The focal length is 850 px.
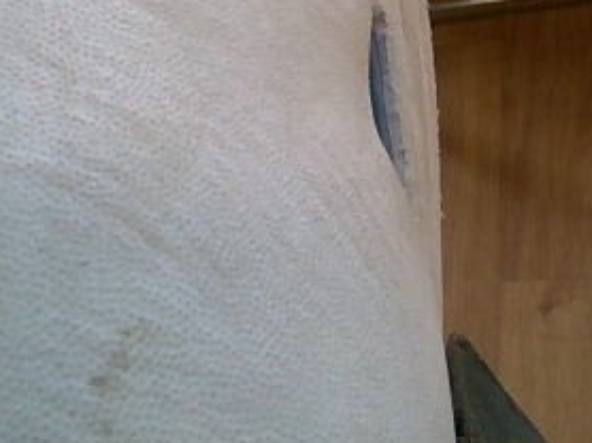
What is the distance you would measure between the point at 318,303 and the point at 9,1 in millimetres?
33

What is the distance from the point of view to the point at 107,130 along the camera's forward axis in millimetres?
62

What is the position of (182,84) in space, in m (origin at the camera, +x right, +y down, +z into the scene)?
(-0.009, -0.011, 0.065)

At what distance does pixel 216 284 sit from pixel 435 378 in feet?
0.083

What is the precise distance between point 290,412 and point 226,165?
19mm

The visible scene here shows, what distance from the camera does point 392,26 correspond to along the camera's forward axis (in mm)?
91

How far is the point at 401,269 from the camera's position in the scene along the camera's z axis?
7.5cm

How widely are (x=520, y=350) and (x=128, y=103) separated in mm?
538

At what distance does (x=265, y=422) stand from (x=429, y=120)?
45mm

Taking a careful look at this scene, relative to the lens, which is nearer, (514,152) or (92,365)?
(92,365)

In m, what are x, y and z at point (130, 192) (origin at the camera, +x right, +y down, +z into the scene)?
(-0.012, -0.002, 0.061)

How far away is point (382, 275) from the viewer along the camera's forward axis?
0.073 meters

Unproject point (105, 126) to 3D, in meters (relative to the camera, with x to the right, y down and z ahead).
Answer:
(-0.014, -0.007, 0.062)

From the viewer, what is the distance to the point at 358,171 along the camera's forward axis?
7.3 centimetres

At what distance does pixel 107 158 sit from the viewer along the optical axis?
61 mm

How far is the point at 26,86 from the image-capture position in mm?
61

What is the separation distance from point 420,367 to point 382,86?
1.14 inches

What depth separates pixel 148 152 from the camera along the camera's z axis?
0.204 ft

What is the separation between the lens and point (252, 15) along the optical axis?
0.072 m
